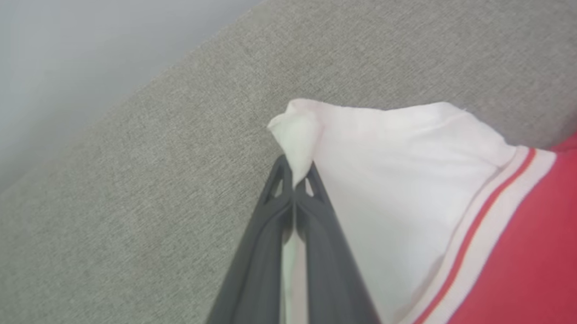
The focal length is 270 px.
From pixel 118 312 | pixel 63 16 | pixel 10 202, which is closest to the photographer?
pixel 118 312

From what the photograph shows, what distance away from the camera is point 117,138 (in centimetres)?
18.8

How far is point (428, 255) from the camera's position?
0.136 m

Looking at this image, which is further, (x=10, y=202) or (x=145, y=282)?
(x=10, y=202)

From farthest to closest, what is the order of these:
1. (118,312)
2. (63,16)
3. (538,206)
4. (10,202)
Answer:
(63,16) → (10,202) → (118,312) → (538,206)

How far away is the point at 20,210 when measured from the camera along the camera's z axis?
18.9 cm

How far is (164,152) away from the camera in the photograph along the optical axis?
17.7 cm

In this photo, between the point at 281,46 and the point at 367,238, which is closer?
the point at 367,238

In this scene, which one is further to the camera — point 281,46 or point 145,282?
point 281,46

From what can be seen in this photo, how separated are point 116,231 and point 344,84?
0.548 ft

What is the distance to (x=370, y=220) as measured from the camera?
145 mm

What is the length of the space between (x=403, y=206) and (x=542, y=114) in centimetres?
9.9

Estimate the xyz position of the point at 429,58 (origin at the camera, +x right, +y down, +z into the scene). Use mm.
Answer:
(88, -65, 158)

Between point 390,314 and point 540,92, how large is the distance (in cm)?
15.2

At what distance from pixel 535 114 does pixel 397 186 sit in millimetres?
92

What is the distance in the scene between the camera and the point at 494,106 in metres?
0.144

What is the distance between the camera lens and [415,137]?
5.76 inches

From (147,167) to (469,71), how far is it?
21.0 cm

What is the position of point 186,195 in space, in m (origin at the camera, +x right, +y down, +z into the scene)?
(-0.061, 0.020, 0.166)

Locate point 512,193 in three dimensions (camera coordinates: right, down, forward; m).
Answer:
(0.118, 0.017, 0.133)

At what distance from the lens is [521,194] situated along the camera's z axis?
0.433 ft

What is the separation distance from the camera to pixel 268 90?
173mm

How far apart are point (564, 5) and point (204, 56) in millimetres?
249
